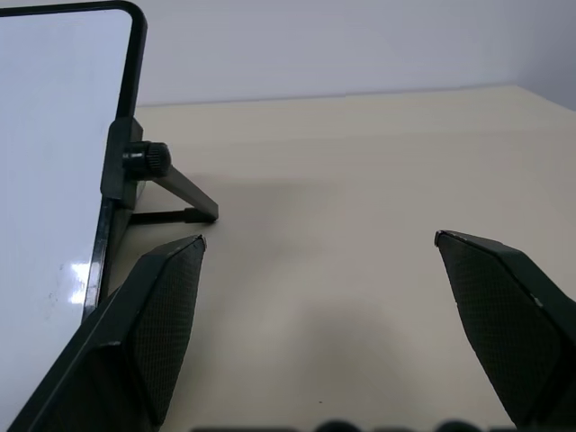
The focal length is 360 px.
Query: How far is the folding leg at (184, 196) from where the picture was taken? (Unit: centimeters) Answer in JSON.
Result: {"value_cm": 19.1}
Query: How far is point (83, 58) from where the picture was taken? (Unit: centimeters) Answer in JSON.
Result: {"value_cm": 15.9}
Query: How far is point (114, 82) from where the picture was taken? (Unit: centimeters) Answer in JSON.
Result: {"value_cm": 15.5}
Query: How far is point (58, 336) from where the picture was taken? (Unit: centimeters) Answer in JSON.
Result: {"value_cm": 12.0}
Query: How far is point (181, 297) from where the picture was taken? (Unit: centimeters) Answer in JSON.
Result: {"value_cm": 8.2}
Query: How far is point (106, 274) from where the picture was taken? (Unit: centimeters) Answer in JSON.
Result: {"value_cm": 12.7}
